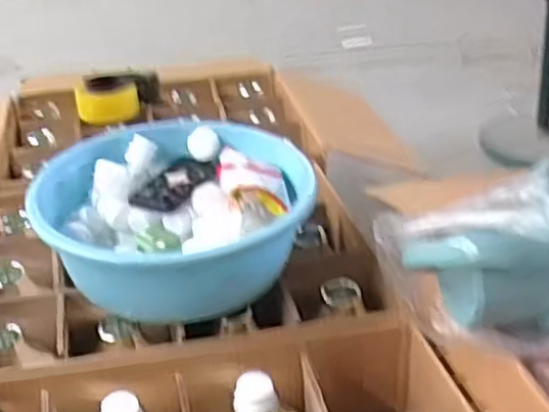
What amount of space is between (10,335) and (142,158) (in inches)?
12.44

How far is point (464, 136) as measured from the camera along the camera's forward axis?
2.472 meters

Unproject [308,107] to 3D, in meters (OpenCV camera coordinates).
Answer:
(0.074, -0.216, 1.628)

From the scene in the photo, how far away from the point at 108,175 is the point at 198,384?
345 millimetres

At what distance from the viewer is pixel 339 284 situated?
998 mm

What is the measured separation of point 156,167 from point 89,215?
5.53 inches

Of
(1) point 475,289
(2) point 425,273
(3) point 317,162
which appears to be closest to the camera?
(1) point 475,289

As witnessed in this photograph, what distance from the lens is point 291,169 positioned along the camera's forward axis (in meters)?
1.020

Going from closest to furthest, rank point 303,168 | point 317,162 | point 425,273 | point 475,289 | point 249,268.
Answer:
point 475,289, point 425,273, point 249,268, point 303,168, point 317,162

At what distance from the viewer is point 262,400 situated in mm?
819

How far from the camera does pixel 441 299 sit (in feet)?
2.683

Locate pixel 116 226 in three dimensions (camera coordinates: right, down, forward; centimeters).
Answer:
(-22.1, 2.9, 102.1)

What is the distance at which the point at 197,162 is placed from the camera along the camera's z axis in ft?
3.570

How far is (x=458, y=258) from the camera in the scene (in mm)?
746

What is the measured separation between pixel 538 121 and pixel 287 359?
1561 millimetres

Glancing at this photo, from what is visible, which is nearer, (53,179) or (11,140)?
(53,179)

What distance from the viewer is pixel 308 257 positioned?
1.126 m

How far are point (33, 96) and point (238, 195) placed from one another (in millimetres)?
835

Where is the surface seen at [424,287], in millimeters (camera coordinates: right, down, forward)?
(168, 92, 834)

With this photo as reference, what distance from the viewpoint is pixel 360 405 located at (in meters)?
0.987

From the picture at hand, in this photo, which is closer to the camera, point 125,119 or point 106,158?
point 106,158

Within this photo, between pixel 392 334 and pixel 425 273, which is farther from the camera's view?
pixel 392 334

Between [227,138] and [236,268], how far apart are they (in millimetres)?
261
